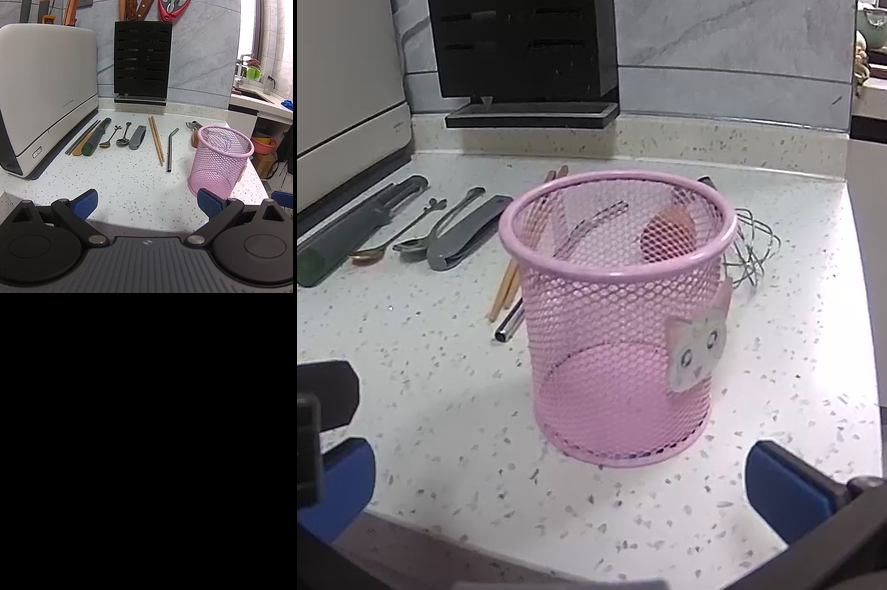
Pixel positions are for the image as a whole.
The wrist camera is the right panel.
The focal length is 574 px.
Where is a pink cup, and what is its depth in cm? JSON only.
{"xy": [620, 319], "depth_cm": 18.2}
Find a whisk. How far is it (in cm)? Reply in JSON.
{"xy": [755, 250], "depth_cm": 36.2}
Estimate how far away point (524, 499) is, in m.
0.218
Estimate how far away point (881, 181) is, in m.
0.874
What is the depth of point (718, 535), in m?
0.195
